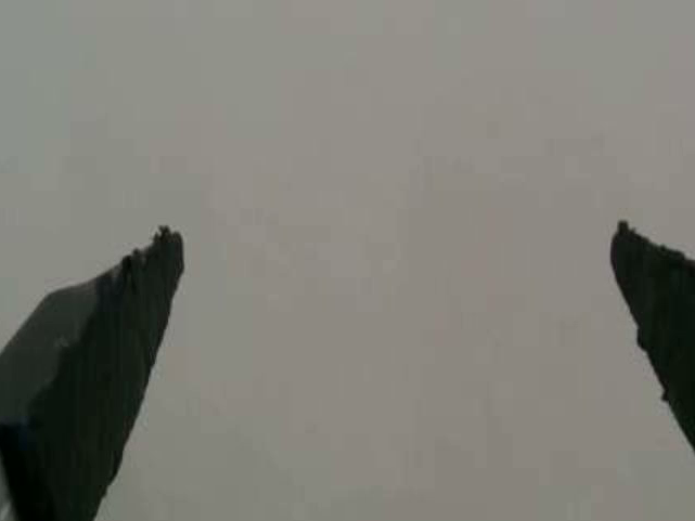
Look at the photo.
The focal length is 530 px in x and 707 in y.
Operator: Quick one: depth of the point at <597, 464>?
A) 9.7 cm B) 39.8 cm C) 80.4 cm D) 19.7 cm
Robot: B
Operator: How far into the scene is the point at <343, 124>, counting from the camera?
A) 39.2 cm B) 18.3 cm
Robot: A
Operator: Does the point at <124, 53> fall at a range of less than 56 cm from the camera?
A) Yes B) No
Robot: A
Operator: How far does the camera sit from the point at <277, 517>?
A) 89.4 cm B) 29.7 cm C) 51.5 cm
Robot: C
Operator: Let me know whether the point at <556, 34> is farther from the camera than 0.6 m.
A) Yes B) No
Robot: B
